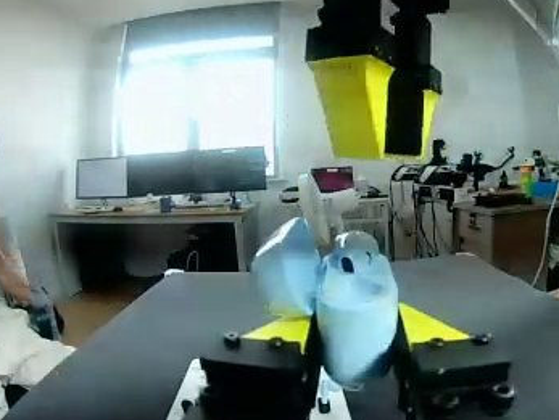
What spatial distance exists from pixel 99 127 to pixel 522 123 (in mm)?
3954

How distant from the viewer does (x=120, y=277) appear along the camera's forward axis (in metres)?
2.84

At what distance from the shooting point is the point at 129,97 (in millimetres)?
2903

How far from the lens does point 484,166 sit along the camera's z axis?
1.64 metres

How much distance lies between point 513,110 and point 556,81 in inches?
27.37

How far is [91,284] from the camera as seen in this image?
275.8 cm

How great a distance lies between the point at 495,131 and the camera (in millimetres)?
2465

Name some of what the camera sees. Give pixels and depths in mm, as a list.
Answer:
- case [340, 298]: 98 mm

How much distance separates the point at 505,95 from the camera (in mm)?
2419

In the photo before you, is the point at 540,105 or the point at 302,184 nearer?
the point at 302,184

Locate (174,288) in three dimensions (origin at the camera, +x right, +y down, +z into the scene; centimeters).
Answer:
(-21.0, 15.4, 63.4)

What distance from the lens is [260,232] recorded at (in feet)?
8.90

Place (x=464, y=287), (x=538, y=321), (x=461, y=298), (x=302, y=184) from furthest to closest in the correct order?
(x=302, y=184), (x=464, y=287), (x=461, y=298), (x=538, y=321)

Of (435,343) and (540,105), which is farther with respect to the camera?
(540,105)

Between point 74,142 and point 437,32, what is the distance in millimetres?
3418

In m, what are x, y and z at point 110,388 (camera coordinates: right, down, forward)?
(-0.191, 0.189, 0.294)

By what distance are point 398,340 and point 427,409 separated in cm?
3.5

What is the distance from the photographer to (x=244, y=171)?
8.026 ft
